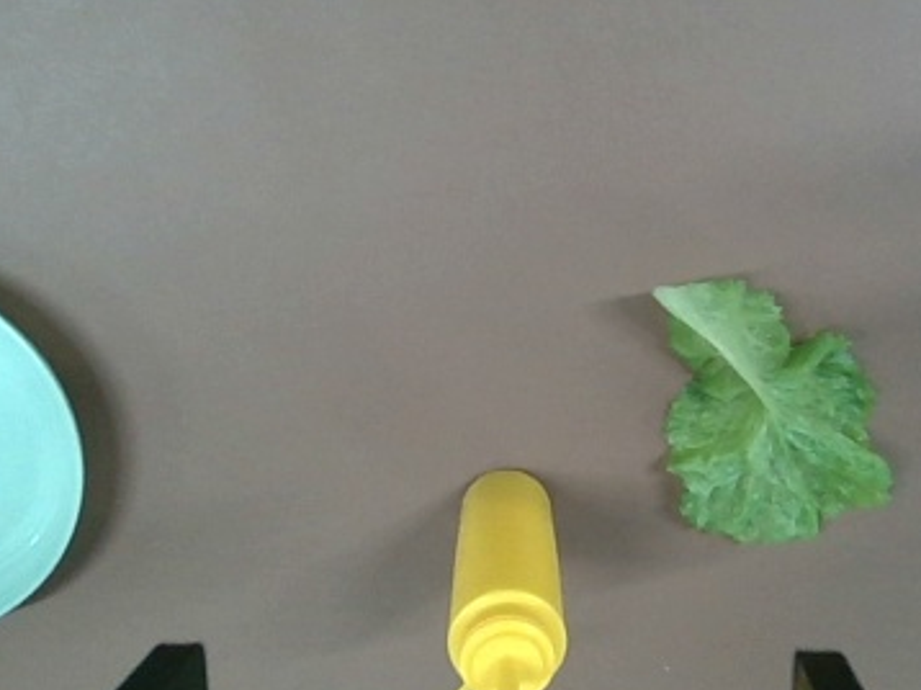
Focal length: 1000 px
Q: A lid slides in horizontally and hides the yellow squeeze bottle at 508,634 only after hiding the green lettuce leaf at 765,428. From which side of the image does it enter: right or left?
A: right
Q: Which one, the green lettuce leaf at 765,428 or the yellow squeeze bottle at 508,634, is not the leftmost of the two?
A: the green lettuce leaf
